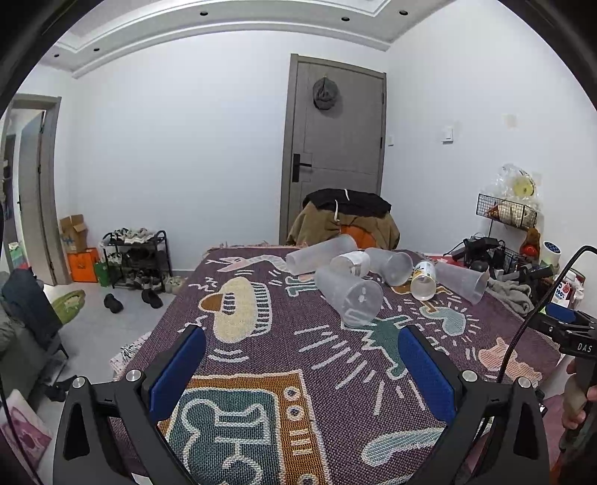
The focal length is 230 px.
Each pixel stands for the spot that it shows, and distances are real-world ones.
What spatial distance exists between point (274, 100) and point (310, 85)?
0.329 metres

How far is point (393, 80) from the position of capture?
1408 mm

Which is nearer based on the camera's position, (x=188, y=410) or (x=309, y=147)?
(x=188, y=410)

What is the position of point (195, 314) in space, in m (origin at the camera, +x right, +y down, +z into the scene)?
(-0.188, 0.099, 0.376)

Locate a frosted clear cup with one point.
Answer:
(349, 296)

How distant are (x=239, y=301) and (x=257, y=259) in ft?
0.717

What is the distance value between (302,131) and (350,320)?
169.0 cm

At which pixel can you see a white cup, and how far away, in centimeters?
[350, 262], 50.2 centimeters

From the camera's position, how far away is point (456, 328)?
361mm

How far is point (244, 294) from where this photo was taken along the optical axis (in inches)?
17.87

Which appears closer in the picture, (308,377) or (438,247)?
(308,377)

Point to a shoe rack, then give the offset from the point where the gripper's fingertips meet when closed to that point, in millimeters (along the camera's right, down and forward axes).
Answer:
(135, 256), offset (-1385, -56, 1443)

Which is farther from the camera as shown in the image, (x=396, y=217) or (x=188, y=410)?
(x=396, y=217)

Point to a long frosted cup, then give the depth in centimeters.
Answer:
(320, 254), 56.8 centimeters

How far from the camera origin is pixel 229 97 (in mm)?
1446

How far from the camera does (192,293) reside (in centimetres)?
43.6

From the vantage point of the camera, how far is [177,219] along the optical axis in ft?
5.702

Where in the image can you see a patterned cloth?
(283, 359)

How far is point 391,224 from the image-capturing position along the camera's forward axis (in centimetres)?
119.5

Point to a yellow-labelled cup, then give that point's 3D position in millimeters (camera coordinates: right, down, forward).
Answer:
[424, 280], at (270, 46, 449)

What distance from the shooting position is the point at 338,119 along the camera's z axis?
162.8cm

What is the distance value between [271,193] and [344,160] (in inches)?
26.30

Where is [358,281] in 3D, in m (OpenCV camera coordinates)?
(0.094, 0.035, 0.366)
